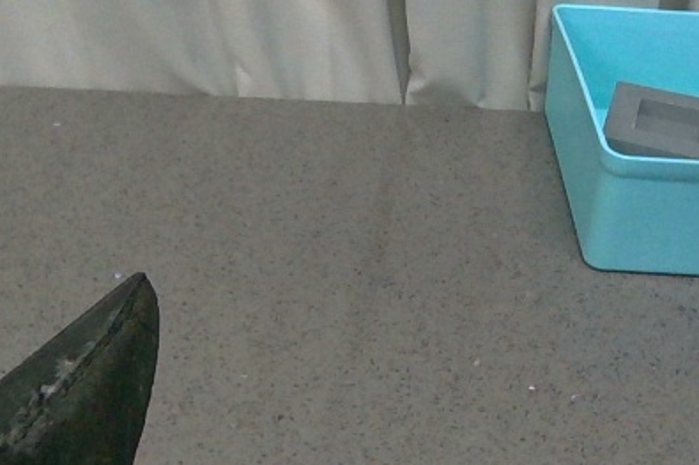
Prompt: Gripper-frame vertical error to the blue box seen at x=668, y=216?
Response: Down: 7.5 inches

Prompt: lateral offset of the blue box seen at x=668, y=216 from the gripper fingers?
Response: Right: 7.0 inches

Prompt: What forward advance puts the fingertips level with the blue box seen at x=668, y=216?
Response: Approx. 11.7 inches

